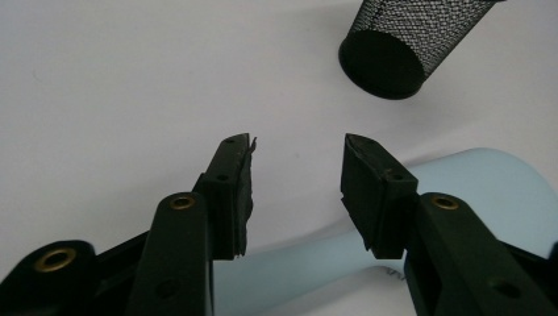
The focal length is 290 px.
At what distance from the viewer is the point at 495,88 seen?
0.285 meters

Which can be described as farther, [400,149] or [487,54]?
[487,54]

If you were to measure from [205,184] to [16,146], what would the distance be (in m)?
0.161

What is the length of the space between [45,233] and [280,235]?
0.127 m

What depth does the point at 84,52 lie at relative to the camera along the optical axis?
0.683 ft

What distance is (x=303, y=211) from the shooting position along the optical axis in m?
0.184

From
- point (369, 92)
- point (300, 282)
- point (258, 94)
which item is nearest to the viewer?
point (300, 282)

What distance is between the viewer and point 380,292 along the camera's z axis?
169 millimetres

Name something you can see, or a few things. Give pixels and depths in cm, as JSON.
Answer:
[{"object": "blue handle", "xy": [316, 262], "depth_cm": 14.4}, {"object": "cup", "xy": [408, 45], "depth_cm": 20.2}]

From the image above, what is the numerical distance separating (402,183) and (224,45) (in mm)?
208

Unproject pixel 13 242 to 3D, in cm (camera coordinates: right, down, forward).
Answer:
(-13.4, 4.3, 14.3)

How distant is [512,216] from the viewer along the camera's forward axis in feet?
0.530

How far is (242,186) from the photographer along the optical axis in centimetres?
8.8

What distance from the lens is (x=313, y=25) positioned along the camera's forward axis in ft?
0.907

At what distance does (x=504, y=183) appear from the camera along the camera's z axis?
6.70 inches

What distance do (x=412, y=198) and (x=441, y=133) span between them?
0.195 m

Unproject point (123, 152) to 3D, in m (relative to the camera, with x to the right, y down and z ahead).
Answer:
(-0.097, -0.003, 0.178)

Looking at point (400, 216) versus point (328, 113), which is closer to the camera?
point (400, 216)
